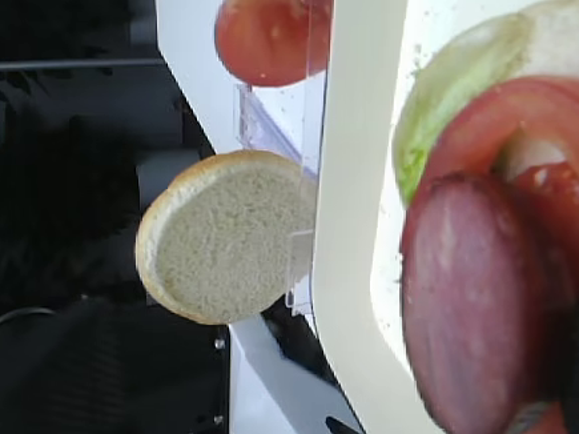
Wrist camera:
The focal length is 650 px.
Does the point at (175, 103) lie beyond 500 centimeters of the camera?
no
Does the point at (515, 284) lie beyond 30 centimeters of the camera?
no
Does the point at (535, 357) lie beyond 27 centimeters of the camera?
no
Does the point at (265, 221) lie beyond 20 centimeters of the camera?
yes
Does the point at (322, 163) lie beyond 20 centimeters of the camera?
yes
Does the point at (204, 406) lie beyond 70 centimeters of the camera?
no
